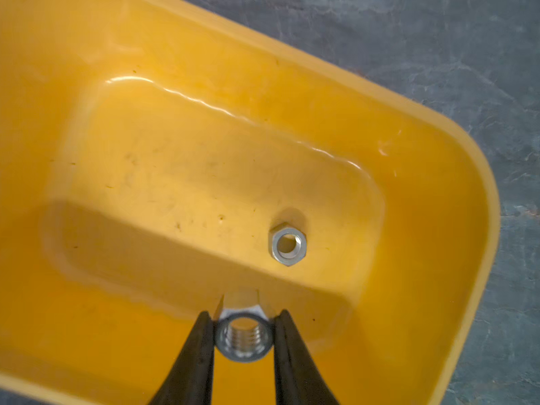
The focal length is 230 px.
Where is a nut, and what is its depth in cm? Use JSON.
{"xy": [282, 231], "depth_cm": 15.3}
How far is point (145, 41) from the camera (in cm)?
12.2
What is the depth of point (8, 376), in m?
0.096
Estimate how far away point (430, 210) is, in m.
0.131
